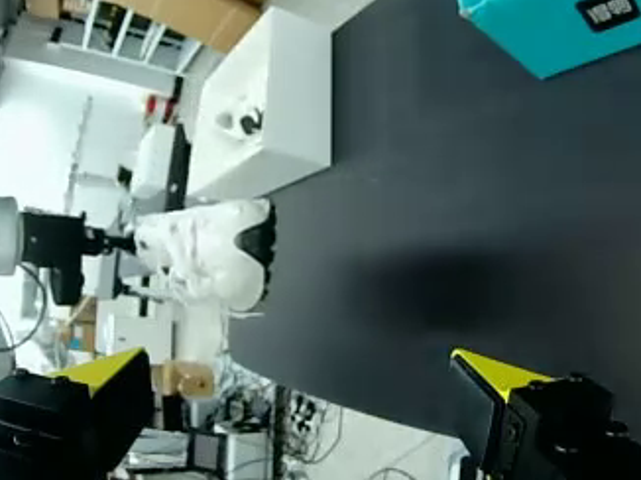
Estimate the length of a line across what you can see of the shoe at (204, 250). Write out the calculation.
True size ≈ 8.8 cm
Endpoints: (204, 207), (204, 301)
Apparent size = 301 − 207 = 94 px
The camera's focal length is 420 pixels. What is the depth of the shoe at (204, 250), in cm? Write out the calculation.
Distance = focal length × true size ÷ apparent size = 420 × 8.8 ÷ 94 = 39.3 cm
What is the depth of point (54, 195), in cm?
408.5
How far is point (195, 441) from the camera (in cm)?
185.4
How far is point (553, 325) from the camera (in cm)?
35.7
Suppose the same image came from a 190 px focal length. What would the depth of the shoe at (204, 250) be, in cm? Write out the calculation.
Distance = focal length × true size ÷ apparent size = 190 × 8.8 ÷ 94 = 17.8 cm
